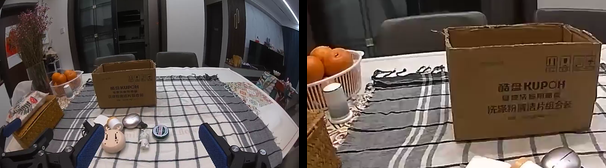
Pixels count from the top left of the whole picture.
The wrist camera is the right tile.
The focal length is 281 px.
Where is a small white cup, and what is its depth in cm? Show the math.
Pixel: (337, 100)
Endpoints: (331, 83), (342, 122)
Span in the image = √((342 - 331)² + (122 - 83)²) = 41 px
True span ≈ 8.1 cm
Distance from the camera = focal length · true span / span in the image = 281 · 8.1 / 41 = 55.5 cm
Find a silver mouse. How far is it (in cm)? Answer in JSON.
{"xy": [561, 161], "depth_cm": 33.4}
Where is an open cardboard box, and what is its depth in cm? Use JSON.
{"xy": [522, 84], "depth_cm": 38.5}
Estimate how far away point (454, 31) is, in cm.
49.3
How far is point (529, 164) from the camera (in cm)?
32.2
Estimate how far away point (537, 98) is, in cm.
39.6
